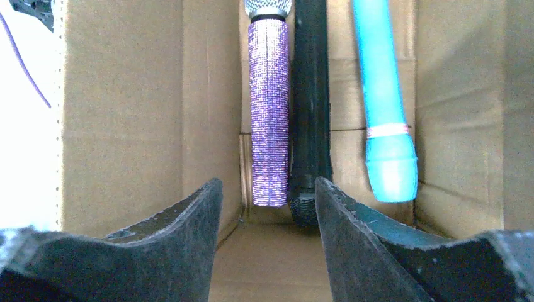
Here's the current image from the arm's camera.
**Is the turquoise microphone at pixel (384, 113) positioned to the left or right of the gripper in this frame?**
Right.

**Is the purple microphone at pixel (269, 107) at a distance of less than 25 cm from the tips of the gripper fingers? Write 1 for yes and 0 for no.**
1

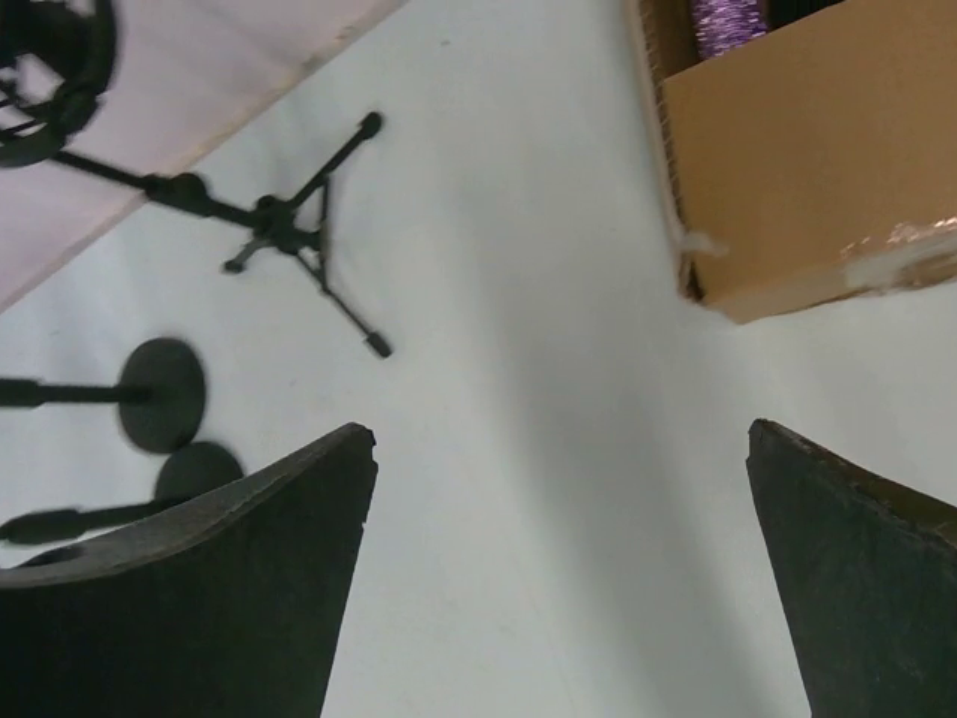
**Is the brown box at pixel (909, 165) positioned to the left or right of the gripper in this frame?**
Right.

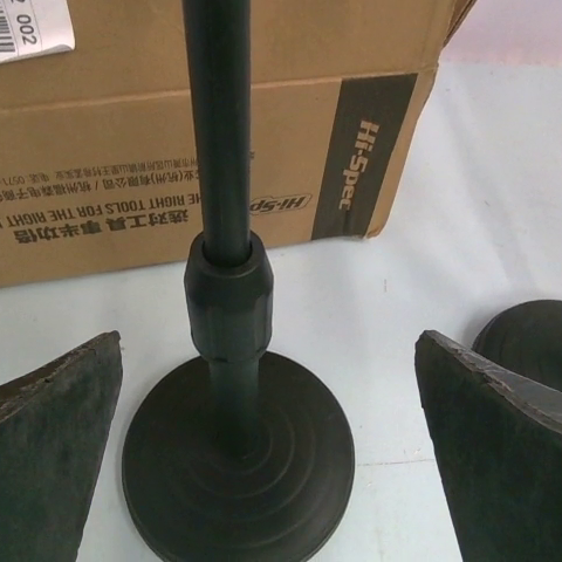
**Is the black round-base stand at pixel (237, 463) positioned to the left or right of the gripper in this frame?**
Left.

